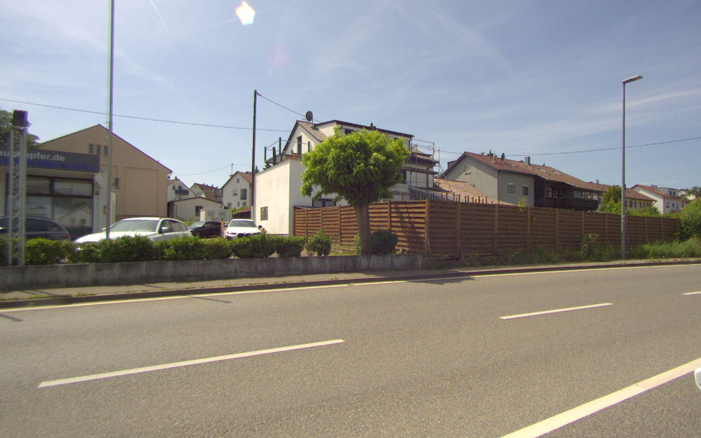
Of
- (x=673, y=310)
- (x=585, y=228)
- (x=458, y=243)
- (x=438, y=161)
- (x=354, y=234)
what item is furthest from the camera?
(x=438, y=161)

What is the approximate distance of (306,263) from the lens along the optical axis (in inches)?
404

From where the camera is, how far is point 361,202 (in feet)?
39.3

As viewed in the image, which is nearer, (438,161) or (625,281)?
(625,281)

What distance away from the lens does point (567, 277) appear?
10398 mm

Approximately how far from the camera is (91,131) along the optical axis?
4571 centimetres

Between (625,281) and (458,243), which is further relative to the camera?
(458,243)

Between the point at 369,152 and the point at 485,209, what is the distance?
5288mm

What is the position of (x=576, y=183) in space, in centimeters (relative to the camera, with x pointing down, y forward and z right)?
(-405, 4390, 2708)

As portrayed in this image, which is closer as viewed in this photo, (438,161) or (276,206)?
(276,206)

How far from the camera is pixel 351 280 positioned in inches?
363

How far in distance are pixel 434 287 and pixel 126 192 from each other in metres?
50.1

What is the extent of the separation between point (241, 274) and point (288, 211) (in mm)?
12425

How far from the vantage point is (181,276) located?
883cm

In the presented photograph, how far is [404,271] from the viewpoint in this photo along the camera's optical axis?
1052 cm

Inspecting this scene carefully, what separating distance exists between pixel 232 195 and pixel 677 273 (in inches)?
2979

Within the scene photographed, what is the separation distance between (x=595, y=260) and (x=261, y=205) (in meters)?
19.7

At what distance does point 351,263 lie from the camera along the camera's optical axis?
35.9ft

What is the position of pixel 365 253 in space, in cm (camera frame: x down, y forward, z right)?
(100, 1110, 46)

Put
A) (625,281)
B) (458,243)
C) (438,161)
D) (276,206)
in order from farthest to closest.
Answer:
(438,161) → (276,206) → (458,243) → (625,281)

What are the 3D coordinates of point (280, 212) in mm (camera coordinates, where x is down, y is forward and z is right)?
(-375, 22457, -4204)

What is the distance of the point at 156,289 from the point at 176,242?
172 centimetres

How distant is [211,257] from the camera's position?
30.0ft
